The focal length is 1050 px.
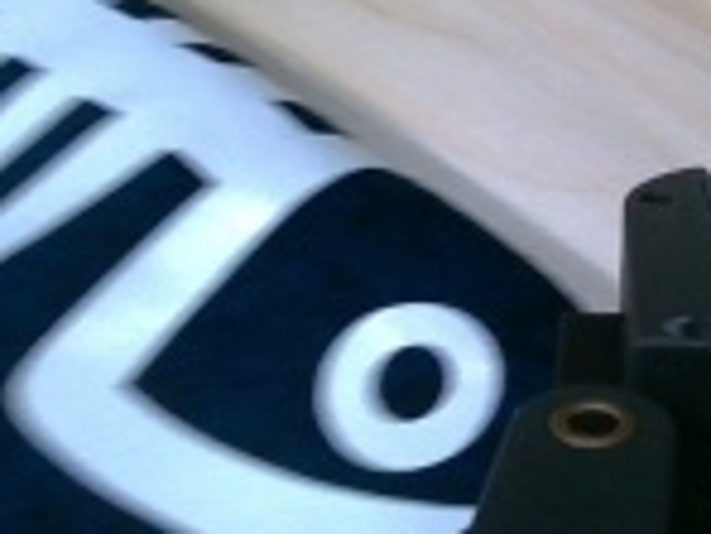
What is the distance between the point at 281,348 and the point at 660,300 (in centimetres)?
10.1

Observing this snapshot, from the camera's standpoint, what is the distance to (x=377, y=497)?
15.4cm

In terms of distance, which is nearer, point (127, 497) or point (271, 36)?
point (127, 497)

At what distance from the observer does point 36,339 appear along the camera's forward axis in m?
0.192

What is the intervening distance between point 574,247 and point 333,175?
0.043 m

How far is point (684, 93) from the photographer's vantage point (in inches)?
7.01

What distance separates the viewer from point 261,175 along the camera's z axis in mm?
189

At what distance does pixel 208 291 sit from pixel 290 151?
0.027 metres

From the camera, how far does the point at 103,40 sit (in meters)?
0.214

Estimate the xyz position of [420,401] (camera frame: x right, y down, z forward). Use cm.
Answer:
(1.0, 2.0, 16.2)

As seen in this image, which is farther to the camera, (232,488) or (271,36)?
(271,36)

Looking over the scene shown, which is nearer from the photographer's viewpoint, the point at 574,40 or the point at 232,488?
the point at 232,488

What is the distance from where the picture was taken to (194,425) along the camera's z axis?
0.175m

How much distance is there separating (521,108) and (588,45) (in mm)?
18

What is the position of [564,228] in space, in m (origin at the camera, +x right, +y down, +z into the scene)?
(0.035, -0.006, 0.175)

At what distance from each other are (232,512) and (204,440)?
0.62 inches

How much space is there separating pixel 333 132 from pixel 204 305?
0.037 metres

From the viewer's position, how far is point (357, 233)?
178mm

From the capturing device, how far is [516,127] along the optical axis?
0.186m

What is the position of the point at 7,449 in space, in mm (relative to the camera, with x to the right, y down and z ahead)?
(-53, 28, 185)

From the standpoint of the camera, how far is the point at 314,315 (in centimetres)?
17.5

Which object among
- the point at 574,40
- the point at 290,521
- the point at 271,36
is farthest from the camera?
the point at 271,36

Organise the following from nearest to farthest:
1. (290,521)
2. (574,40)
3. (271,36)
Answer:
(290,521), (574,40), (271,36)
